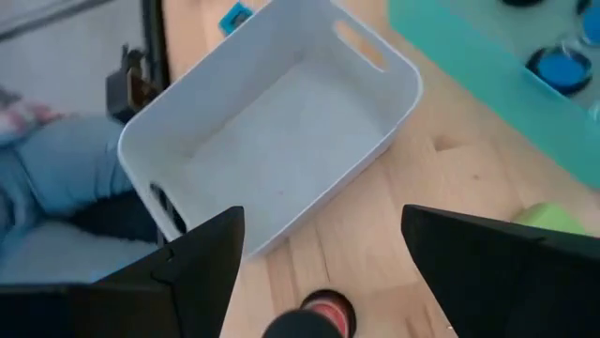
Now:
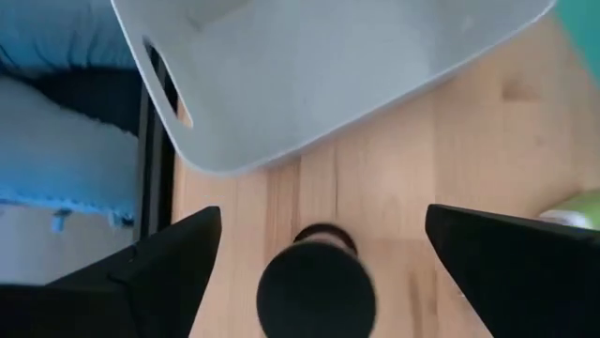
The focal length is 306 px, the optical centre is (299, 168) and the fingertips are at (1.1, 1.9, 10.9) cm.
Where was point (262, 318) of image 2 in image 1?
out of view
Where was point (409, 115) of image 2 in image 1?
[366, 181]
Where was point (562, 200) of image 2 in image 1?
[512, 219]
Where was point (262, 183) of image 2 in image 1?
[262, 268]
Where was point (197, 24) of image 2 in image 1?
[189, 155]
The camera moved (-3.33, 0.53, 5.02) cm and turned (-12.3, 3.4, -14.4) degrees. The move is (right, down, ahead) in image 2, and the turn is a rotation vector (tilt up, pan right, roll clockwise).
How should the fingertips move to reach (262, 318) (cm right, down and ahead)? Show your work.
Match in image 1: out of view, so can't triangulate
Depth ≈ 11.6 cm
Right of the camera = (x − centre x) × depth / focal length = (262 − 299) × 11.6 / 306 = -1.4 cm
Down from the camera = (y − centre y) × depth / focal length = (318 − 168) × 11.6 / 306 = 5.7 cm
From the fingertips = (right, down, depth) − fingertips = (-1.4, 5.7, 11.6) − (1.1, 1.9, 10.9) = (-2.5, 3.8, 0.7) cm
Would closing now pinch that exact spot? no
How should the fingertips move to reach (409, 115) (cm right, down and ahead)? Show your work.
Match in image 1: (366, 181)
Lens distortion: small
With the camera's turn undone = (366, 181) rotated by (12.3, -3.4, 14.4) degrees = (351, 130)
Disparity in x = 351 − 409 = -58 px
Pixels from centre = 351 − 299 = 52 px
Depth = (focal length × move right − pixels from centre × move ahead) / disparity = (306 × (-3.33) − 52 × 5.02) / (-58) = (-1018.98 − 261.04) / (-58) = -1280.02 / (-58) = 22.1 cm
Right of the camera = (x − centre x) × depth / focal length = (409 − 299) × 22.1 / 306 = 7.9 cm
Down from the camera = (y − centre y) × depth / focal length = (115 − 168) × 22.1 / 306 = -3.8 cm
From the fingertips = (right, down, depth) − fingertips = (7.9, -3.8, 22.1) − (1.1, 1.9, 10.9) = (6.8, -5.7, 11.2) cm
Would closing now pinch that exact spot? no
